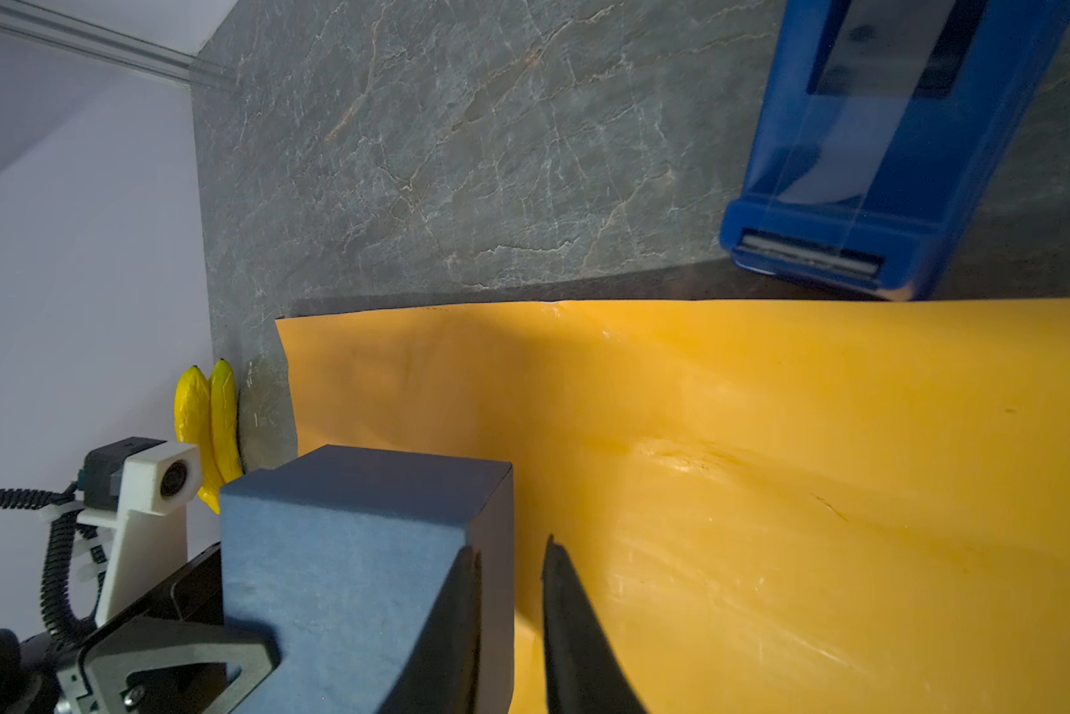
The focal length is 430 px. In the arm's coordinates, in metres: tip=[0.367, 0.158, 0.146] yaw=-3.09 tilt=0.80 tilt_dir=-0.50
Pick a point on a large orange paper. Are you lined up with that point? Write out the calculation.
Large orange paper: pixel (818, 486)
Spot straight below the gripper: (696, 424)
Error right in the image: about 0.046 m
Error up in the image: about -0.014 m
Image right, in the arm's axes = (cos(yaw), sin(yaw)) = (cos(-3.09), sin(-3.09)) = (-0.999, -0.052)
Image up, in the arm's axes = (-sin(yaw), cos(yaw)) = (0.052, -0.999)
Move = error right * image right + error up * image up = 0.046 * (-0.999, -0.052) + (-0.014) * (0.052, -0.999) = (-0.047, 0.012) m
Target = tip + move = (0.367, 0.158) + (-0.047, 0.012) = (0.320, 0.170) m
Distance to move = sqrt((-0.047)^2 + 0.012^2) = 0.049 m
Lined up (within 0.02 m)? 0.049 >= 0.02, so no
